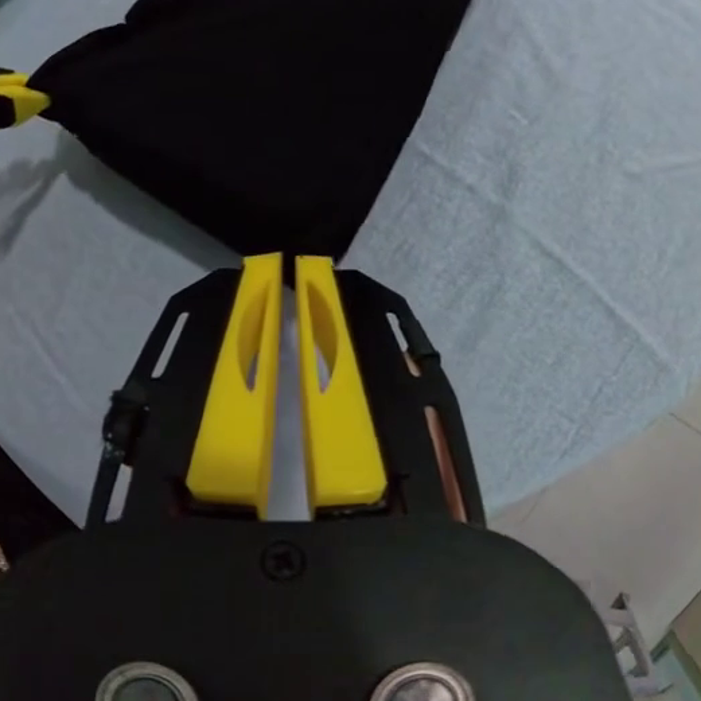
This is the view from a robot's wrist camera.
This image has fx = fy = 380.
### Based on this photo, what's the distance between the surface at column 97, row 23 and the surface at column 476, row 328? [centimeters]
48.0cm

### What is the distance between the camera and the surface at column 476, row 328? [centimeters]
24.9cm

### Please report the distance between the lens and the surface at column 524, row 509. [centimeters]
26.7cm

### For the log: distance between the surface at column 529, row 468 and the surface at column 524, row 509? [centimeters]
3.4cm

### Not the pixel distance, the real one: how far is the surface at column 90, row 117 from the surface at column 133, row 106? [centimeters]
4.3cm

### The surface at column 133, row 106 is how far from the camera? [centimeters]
22.2cm

### In this picture, how far from the camera is the surface at column 540, row 528? [centimeters]
26.9cm

